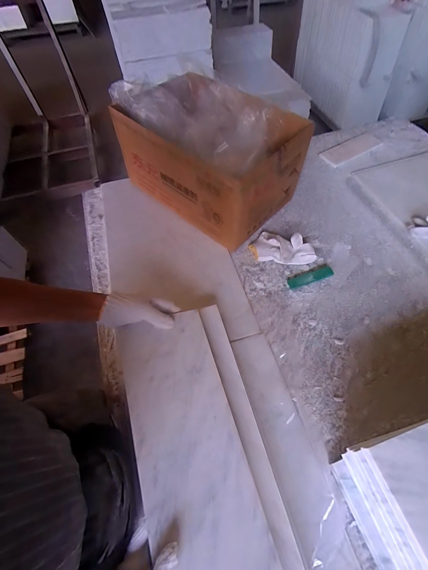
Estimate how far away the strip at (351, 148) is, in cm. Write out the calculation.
Endpoints: (325, 161), (376, 137)
Real size ≈ 19.4 cm
Apparent size = √((376 - 325)² + (161 - 137)²) = 56 px
Focal length ≈ 270 px
Depth = focal length × real size / apparent size = 270 × 19.4 / 56 = 93.5 cm
